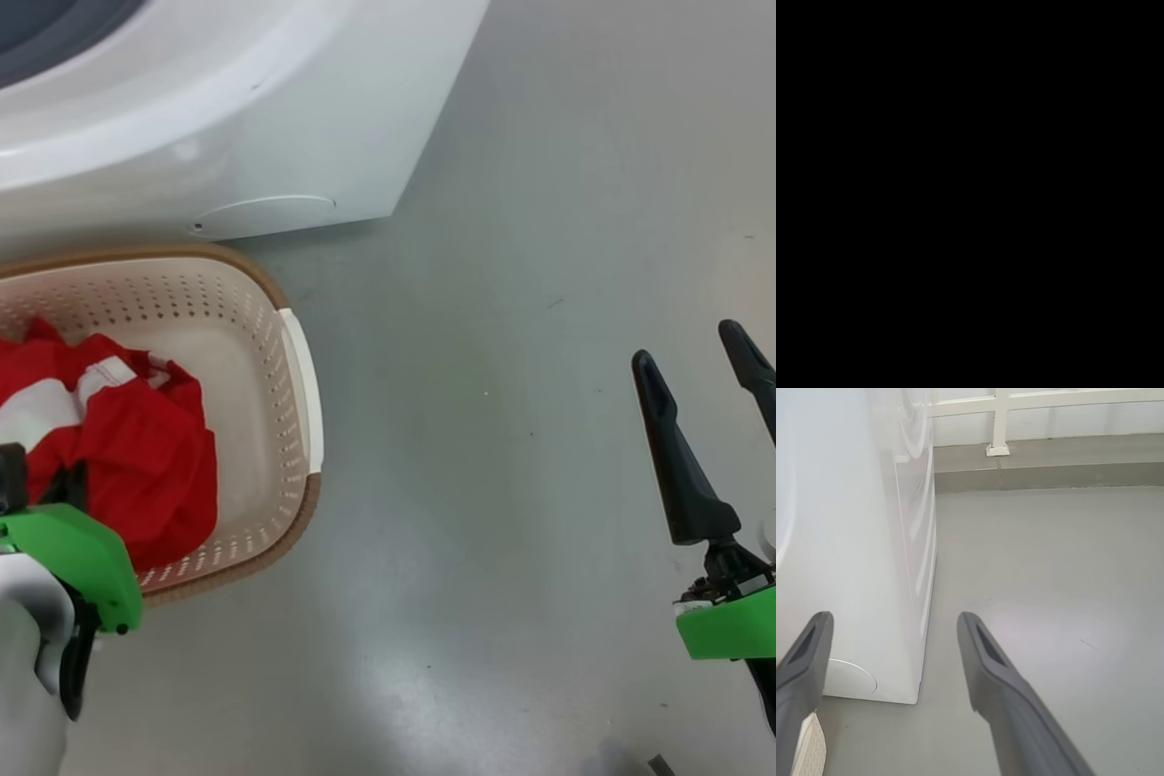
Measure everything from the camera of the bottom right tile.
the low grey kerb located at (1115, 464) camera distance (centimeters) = 91.3
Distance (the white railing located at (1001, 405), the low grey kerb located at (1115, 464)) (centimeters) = 33.6
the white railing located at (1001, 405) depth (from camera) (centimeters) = 86.5
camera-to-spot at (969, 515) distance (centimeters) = 84.9
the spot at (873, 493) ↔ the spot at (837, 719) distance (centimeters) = 37.4
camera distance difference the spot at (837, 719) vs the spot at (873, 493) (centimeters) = 21.9
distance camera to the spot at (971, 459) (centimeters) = 94.9
